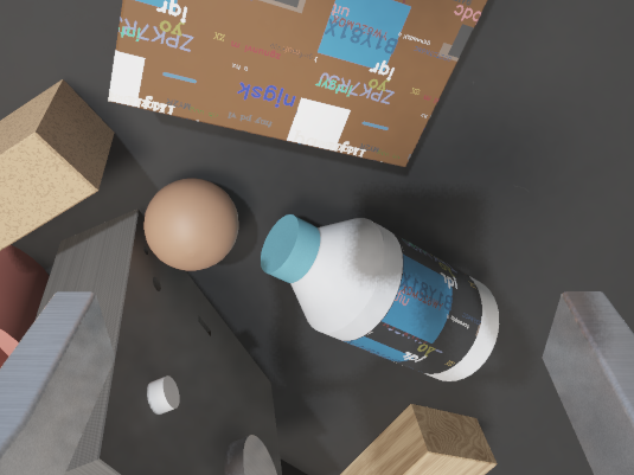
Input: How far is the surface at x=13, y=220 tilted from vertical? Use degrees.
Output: 90 degrees
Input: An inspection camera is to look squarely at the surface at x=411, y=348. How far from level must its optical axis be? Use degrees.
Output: 84 degrees
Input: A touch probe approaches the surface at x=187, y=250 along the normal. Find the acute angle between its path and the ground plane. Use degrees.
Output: 83 degrees
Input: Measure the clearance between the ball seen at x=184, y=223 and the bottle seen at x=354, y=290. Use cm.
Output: 1.5 cm
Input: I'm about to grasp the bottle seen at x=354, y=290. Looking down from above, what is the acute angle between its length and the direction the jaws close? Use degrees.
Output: 39 degrees
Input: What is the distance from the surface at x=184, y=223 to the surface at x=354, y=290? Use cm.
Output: 8.2 cm
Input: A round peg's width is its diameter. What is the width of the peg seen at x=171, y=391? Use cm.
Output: 1.3 cm
